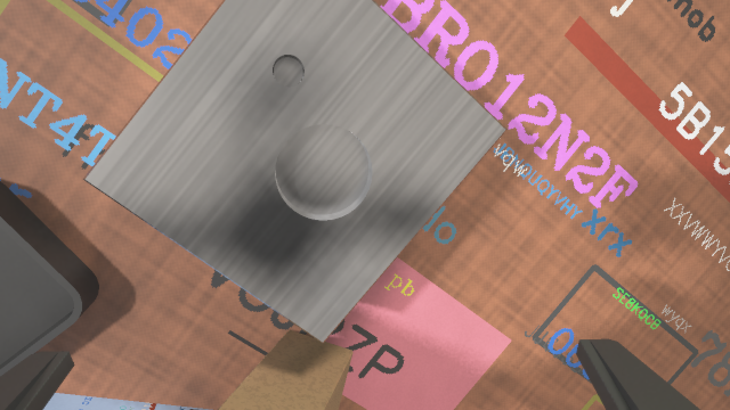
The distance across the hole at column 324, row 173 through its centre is 1.0 inches.
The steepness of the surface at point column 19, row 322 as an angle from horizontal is 0 degrees.
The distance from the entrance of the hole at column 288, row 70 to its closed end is 0.4 inches.
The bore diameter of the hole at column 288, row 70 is 0.3 inches.
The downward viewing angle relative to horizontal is 74 degrees.
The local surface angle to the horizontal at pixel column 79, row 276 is 90 degrees.
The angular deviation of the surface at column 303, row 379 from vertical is 0 degrees.
